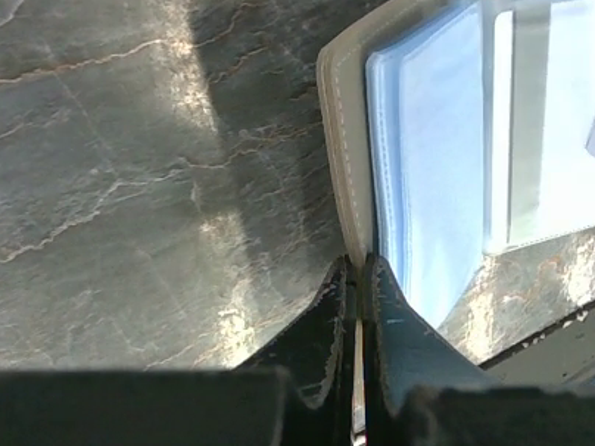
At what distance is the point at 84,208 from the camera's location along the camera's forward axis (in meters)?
0.144

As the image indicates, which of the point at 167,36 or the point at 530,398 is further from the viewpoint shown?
the point at 167,36

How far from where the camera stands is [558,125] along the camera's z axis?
0.616 feet

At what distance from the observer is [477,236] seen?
0.190m

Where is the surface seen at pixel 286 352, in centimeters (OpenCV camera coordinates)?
(-0.1, 1.9, 8.9)

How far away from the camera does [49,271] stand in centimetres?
14.7

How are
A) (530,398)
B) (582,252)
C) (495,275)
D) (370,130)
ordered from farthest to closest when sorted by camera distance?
(582,252) → (495,275) → (370,130) → (530,398)

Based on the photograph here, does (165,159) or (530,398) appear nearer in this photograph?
(530,398)

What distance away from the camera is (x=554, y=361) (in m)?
0.289

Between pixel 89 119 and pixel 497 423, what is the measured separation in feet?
0.407

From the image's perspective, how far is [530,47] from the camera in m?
0.172

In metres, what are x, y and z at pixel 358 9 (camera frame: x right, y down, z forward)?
(0.017, -0.059, 0.155)

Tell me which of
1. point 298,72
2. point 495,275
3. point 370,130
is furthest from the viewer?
point 495,275

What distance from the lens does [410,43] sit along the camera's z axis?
0.130 metres

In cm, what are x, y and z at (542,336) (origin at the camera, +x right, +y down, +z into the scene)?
(12.1, 5.6, 27.5)

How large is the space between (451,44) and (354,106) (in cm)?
4.1

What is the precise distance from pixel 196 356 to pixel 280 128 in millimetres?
73

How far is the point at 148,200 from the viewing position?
0.150 m

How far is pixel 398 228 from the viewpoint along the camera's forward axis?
0.140 meters

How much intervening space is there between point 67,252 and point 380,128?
8.1 centimetres

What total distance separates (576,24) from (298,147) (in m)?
0.097

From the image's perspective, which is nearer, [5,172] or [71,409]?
[71,409]

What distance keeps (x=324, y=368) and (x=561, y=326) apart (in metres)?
0.241
